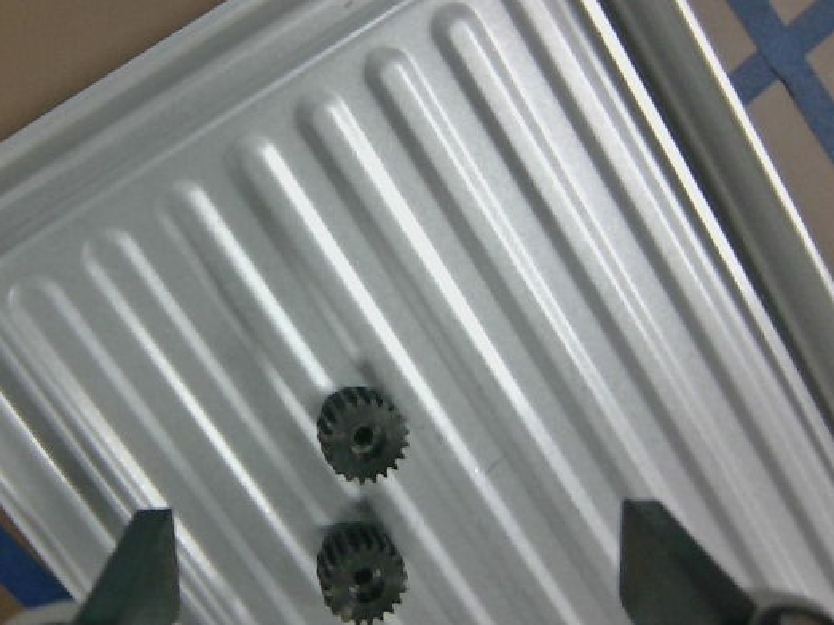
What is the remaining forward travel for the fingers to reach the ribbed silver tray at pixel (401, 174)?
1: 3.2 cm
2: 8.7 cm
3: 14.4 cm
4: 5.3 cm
1: 3.2 cm

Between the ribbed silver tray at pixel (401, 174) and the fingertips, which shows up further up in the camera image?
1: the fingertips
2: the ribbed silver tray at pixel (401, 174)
2: the ribbed silver tray at pixel (401, 174)

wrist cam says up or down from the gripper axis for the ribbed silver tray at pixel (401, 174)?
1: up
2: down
1: up

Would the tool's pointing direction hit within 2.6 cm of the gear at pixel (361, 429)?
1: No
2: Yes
2: Yes

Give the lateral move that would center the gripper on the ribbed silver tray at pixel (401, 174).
right by 0.4 cm

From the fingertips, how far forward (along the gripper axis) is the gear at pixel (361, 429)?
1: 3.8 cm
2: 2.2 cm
2: 2.2 cm

